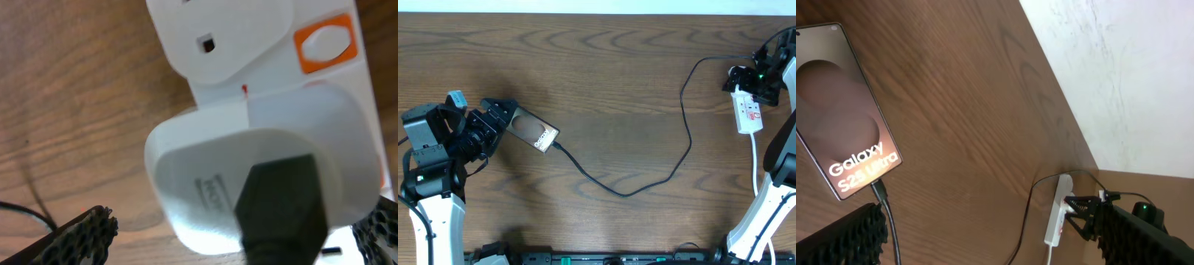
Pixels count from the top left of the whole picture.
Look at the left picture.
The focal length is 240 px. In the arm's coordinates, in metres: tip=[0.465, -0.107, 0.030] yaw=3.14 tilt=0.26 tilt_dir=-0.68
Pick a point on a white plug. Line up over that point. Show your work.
White plug: pixel (202, 182)
Going straight down, the gripper lands at: (221, 218)
Gap right in the picture ~ -0.002 m
Gap up in the picture ~ 0.025 m
Picture right, in the arm's axes = (cos(yaw), sin(yaw)) = (cos(3.14), sin(3.14)) = (-1.000, 0.002)
Picture up, in the arm's axes = (-sin(yaw), cos(yaw)) = (-0.002, -1.000)
Move = gap right * picture right + gap up * picture up = -0.002 * (-1.000, 0.002) + 0.025 * (-0.002, -1.000) = (0.002, -0.025) m
Goal = tip + move = (0.465, -0.107) + (0.002, -0.025) = (0.467, -0.132) m
Distance to move = sqrt(0.002**2 + (-0.025)**2) = 0.025 m
Lined up before the move (within 0.02 m)? 0.025 >= 0.02, so no
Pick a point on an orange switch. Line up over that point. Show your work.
Orange switch: pixel (325, 44)
Going straight down, the gripper lands at: (221, 218)
Gap right in the picture ~ 0.034 m
Gap up in the picture ~ 0.065 m
Picture right, in the arm's axes = (cos(yaw), sin(yaw)) = (cos(3.14), sin(3.14)) = (-1.000, 0.002)
Picture up, in the arm's axes = (-sin(yaw), cos(yaw)) = (-0.002, -1.000)
Move = gap right * picture right + gap up * picture up = 0.034 * (-1.000, 0.002) + 0.065 * (-0.002, -1.000) = (-0.034, -0.065) m
Goal = tip + move = (0.465, -0.107) + (-0.034, -0.065) = (0.431, -0.172) m
Distance to move = sqrt((-0.034)**2 + (-0.065)**2) = 0.073 m
Lined up before the move (within 0.02 m)? 0.073 >= 0.02, so no
